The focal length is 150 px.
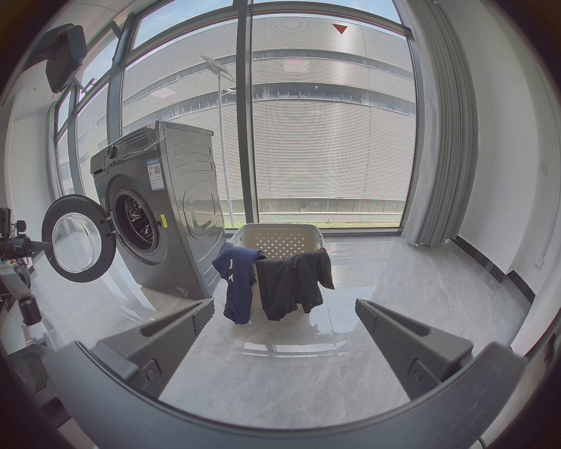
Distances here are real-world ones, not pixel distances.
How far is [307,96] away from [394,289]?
1.429 meters

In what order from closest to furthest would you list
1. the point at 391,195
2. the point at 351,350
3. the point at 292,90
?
the point at 351,350, the point at 292,90, the point at 391,195

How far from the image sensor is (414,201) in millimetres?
1020

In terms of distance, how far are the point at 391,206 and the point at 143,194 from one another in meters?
1.783

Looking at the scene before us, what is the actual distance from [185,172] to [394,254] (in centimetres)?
143.1

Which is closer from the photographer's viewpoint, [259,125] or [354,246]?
[259,125]

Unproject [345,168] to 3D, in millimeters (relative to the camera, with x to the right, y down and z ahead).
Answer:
(527, -459, 1142)

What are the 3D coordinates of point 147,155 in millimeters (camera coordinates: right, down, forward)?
(-457, -236, 390)

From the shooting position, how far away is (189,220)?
0.578 metres

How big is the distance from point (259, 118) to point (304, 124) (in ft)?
1.134

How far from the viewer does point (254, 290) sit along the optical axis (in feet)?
2.010

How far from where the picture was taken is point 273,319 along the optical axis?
0.569m

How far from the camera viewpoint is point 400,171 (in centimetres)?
111.3

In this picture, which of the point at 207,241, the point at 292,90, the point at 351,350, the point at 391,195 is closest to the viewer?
the point at 351,350

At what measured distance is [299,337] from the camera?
54.9cm

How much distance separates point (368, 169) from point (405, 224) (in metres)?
0.689

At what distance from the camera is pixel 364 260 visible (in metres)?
0.996

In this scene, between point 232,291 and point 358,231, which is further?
point 358,231

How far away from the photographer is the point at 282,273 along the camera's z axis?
20.70 inches

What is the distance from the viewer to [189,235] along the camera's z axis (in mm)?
579

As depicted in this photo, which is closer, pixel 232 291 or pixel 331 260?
pixel 232 291

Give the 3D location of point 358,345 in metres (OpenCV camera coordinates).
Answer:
(0.319, 0.501, 0.483)

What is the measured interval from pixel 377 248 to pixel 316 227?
2.498 feet
